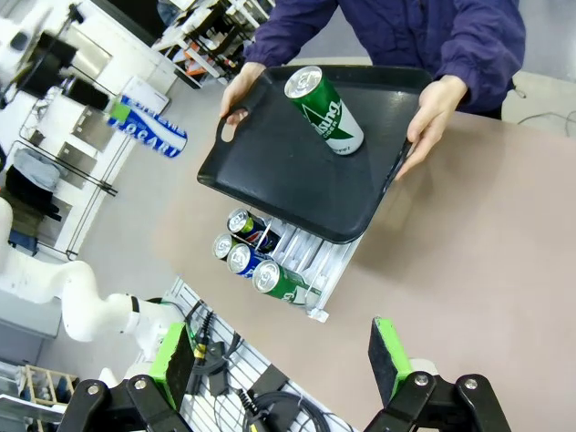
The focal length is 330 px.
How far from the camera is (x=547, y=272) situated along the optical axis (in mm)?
378

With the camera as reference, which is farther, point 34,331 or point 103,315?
point 34,331

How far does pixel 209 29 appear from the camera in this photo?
106.32 inches

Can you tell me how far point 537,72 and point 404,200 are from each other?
1593 mm

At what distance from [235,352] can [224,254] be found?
372 mm

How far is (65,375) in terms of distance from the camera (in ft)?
8.642

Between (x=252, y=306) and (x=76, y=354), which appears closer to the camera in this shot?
(x=252, y=306)

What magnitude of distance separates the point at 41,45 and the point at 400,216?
2.017 ft

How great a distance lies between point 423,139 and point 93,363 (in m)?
3.454

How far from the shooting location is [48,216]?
3563 mm

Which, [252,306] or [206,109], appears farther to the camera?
[206,109]

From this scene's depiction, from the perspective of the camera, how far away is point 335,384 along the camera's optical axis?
0.503 meters

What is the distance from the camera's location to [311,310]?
0.566 metres

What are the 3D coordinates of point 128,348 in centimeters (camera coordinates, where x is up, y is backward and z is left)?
(-109.3, -238.3, 132.1)

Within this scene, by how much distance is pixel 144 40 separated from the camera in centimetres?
370.8

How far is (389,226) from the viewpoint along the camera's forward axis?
0.569m

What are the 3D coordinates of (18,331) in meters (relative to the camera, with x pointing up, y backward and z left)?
(-1.600, -3.353, 3.814)

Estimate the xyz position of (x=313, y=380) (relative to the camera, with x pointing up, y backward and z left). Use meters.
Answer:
(-0.286, -0.529, -0.044)

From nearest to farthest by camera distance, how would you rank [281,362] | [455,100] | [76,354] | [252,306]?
[455,100], [281,362], [252,306], [76,354]

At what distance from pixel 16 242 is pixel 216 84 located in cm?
323.2

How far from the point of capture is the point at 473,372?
38.8cm

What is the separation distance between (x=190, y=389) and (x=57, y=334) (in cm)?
410.2

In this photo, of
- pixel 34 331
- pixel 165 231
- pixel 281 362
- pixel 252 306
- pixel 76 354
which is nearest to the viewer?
pixel 281 362
